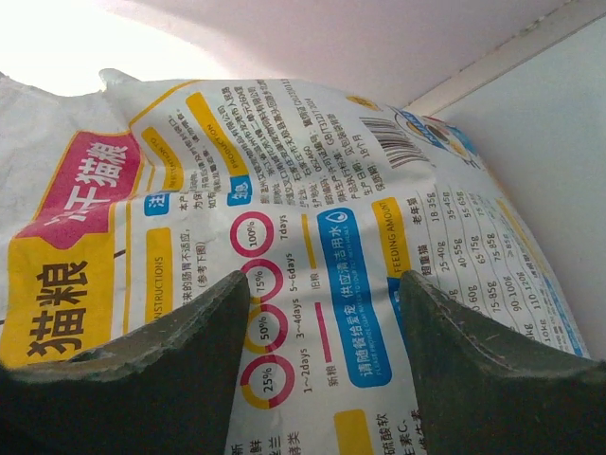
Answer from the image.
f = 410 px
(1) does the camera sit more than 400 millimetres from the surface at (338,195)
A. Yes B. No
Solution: B.
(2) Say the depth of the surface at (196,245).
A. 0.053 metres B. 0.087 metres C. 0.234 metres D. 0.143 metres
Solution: D.
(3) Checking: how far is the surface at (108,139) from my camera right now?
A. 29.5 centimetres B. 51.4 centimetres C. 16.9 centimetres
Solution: C.
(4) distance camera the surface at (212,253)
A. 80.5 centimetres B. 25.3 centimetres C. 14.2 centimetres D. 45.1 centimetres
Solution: C.
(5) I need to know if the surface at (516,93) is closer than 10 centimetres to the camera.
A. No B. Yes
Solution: A.
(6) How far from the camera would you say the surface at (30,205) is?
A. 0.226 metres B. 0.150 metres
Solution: B.
